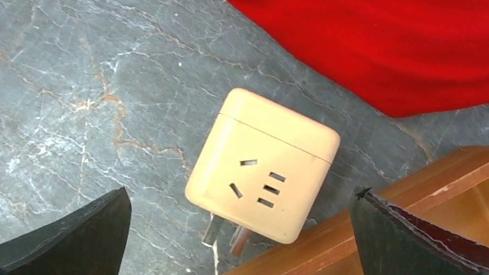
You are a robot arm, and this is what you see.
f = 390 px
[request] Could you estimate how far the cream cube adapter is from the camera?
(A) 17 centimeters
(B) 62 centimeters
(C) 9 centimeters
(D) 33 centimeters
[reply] (A) 17 centimeters
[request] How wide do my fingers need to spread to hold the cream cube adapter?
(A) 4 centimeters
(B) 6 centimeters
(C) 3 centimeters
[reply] (B) 6 centimeters
